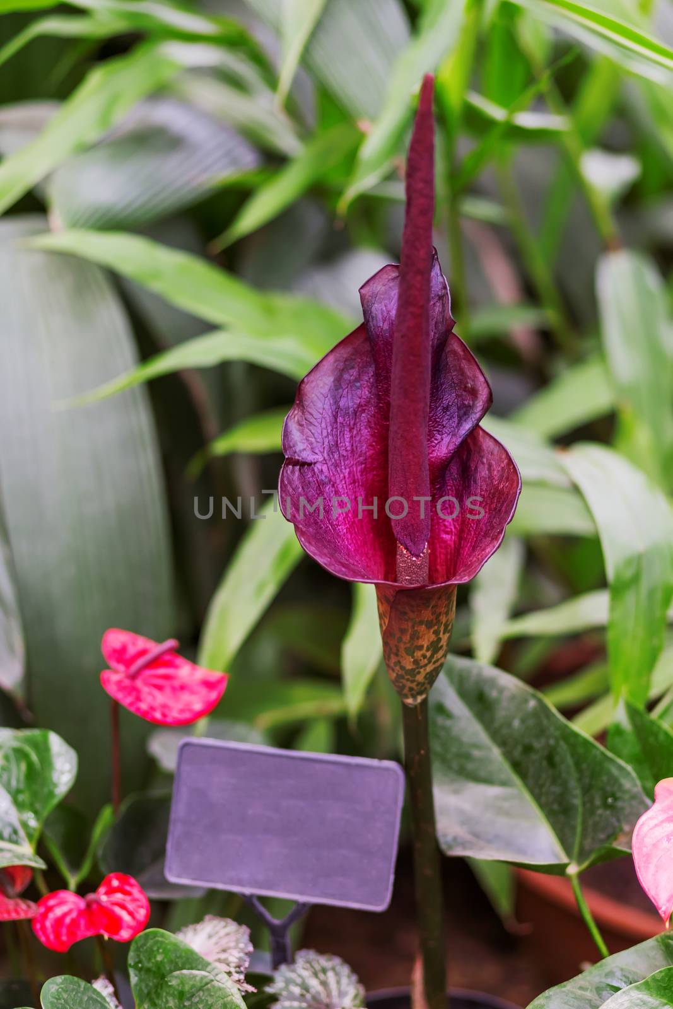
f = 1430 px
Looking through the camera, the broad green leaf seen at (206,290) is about 88.7 centimetres away.
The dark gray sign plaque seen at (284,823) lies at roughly 68.2 centimetres from the camera.
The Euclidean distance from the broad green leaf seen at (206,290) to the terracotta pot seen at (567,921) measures 47.7 centimetres.
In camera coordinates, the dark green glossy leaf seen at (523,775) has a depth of 70.2 centimetres.
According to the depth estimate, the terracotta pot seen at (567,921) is 94.8 centimetres from the camera.
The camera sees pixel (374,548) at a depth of 62.7 centimetres.
